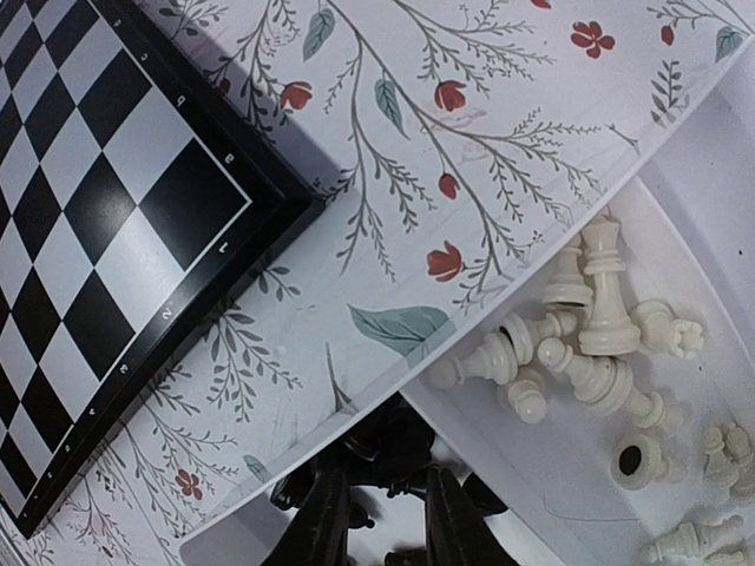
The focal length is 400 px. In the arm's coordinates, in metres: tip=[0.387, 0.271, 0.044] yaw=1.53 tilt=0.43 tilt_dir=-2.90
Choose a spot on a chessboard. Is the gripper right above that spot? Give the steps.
Chessboard: at (143, 197)
Where the gripper would land: (393, 449)
Offset right in the picture ≈ -0.083 m
Offset up in the picture ≈ 0.083 m
Picture right, in the arm's axes = (cos(yaw), sin(yaw)) = (cos(1.53), sin(1.53)) = (0.041, 0.999)
Picture up, in the arm's axes = (-sin(yaw), cos(yaw)) = (-0.999, 0.041)
Move = offset right · picture right + offset up · picture up = -0.083 · (0.041, 0.999) + 0.083 · (-0.999, 0.041) = (-0.086, -0.080) m
New position = tip + move = (0.387, 0.271) + (-0.086, -0.080) = (0.301, 0.191) m
Distance to move = √((-0.086)² + (-0.080)²) = 0.117 m
Lined up (within 0.02 m)? 0.117 ≥ 0.02, so no
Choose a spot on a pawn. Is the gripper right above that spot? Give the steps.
Pawn: at (677, 336)
Where the gripper would land: (393, 449)
Offset right in the picture ≈ 0.093 m
Offset up in the picture ≈ 0.032 m
Picture right, in the arm's axes = (cos(yaw), sin(yaw)) = (cos(1.53), sin(1.53)) = (0.041, 0.999)
Picture up, in the arm's axes = (-sin(yaw), cos(yaw)) = (-0.999, 0.041)
Move = offset right · picture right + offset up · picture up = 0.093 · (0.041, 0.999) + 0.032 · (-0.999, 0.041) = (-0.028, 0.094) m
New position = tip + move = (0.387, 0.271) + (-0.028, 0.094) = (0.359, 0.365) m
Distance to move = √((-0.028)² + 0.094²) = 0.098 m
Lined up (within 0.02 m)? 0.098 ≥ 0.02, so no
